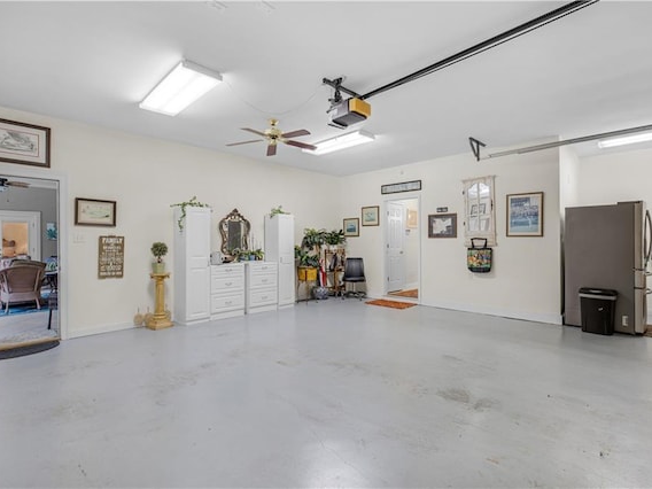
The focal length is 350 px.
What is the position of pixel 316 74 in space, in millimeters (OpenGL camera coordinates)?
(-93, 1629, -3299)

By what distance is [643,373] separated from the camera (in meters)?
3.27

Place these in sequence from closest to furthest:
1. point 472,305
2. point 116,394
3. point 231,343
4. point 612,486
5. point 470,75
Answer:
point 612,486, point 116,394, point 470,75, point 231,343, point 472,305

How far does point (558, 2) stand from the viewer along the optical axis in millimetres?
2359

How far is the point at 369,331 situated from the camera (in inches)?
192

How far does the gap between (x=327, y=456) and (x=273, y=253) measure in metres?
4.88

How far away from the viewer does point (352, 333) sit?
15.6ft

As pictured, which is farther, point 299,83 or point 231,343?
point 231,343

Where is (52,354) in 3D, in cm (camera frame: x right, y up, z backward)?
(-309, -124, -390)

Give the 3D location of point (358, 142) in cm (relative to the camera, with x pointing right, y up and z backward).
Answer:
(52, 161, -546)

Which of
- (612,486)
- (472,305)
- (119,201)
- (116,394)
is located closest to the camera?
(612,486)

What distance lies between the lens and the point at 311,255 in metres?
7.78

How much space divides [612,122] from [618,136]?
16.6 inches

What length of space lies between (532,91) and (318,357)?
12.1 feet

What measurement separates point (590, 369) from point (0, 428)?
491 cm

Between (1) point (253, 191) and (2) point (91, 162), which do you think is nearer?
(2) point (91, 162)

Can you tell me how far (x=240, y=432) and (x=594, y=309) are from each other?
193 inches

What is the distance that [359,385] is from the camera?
303cm

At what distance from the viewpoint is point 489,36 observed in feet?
8.96

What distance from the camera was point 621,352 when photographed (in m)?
3.88

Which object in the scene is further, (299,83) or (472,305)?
(472,305)

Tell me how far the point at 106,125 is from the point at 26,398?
3.62 metres

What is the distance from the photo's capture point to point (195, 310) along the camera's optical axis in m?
5.37
